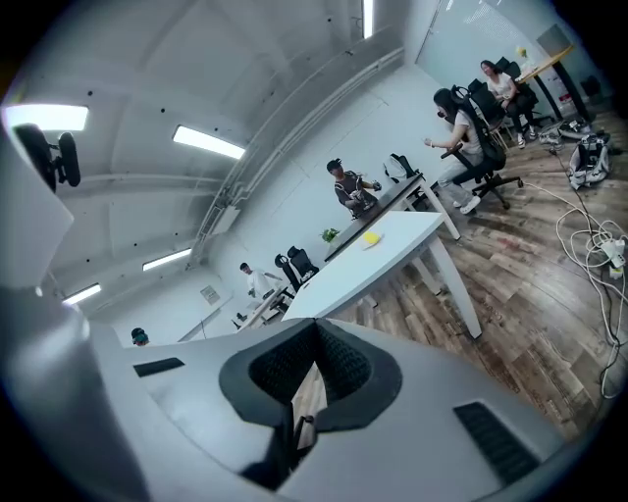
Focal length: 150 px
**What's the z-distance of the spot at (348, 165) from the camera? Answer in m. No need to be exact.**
3.0 meters.

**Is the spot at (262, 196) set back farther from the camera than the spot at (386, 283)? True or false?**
True.

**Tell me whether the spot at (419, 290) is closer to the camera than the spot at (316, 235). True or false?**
True.

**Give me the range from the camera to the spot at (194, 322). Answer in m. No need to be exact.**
3.4 meters.

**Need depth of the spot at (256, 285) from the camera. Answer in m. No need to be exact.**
3.5 meters.

